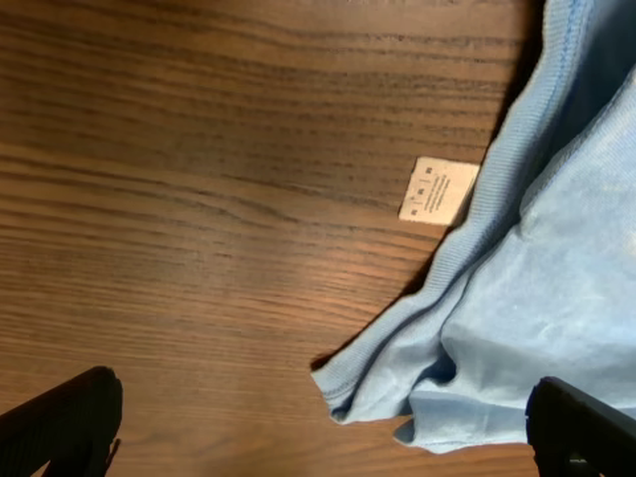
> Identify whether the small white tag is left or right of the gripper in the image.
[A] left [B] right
B
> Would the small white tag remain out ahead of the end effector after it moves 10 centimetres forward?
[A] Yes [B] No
B
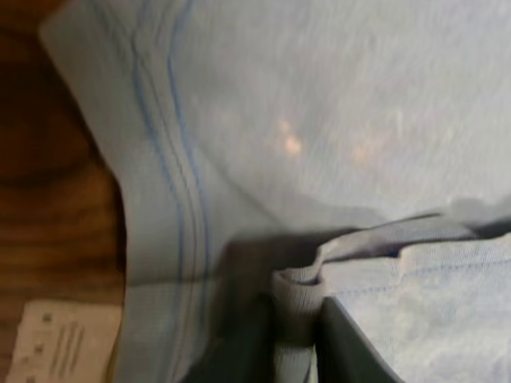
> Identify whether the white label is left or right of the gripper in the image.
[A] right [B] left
B
